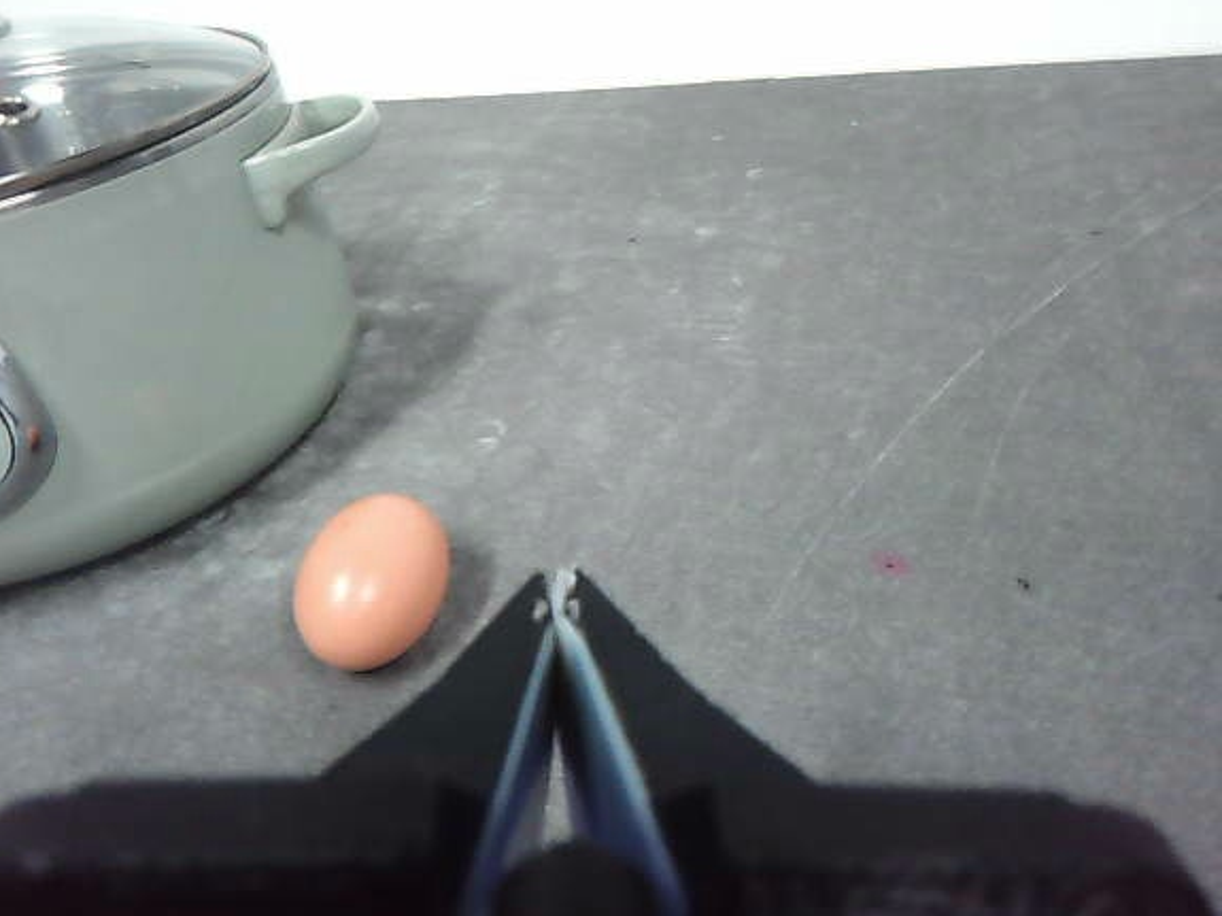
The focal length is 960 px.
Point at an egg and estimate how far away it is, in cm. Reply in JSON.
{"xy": [372, 579], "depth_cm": 27.6}
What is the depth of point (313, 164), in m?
0.327
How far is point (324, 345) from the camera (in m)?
0.373
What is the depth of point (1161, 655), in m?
0.257
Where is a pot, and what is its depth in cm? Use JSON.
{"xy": [56, 330], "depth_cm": 28.4}
